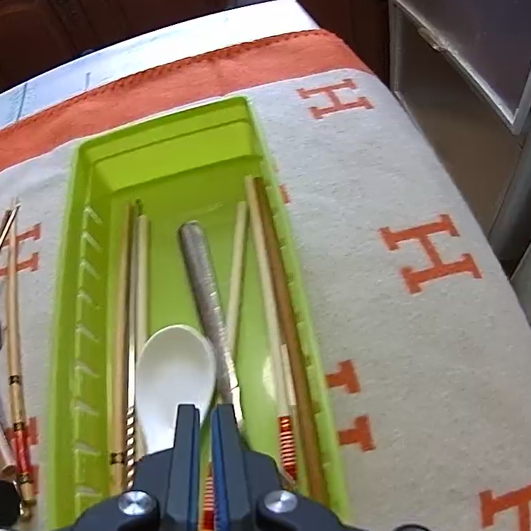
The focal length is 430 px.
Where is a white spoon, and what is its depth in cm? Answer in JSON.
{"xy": [175, 370], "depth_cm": 21.0}
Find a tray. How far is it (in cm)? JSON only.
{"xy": [183, 162], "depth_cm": 28.2}
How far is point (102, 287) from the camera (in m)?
0.250
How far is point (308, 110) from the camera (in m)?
0.291
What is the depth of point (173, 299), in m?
0.242
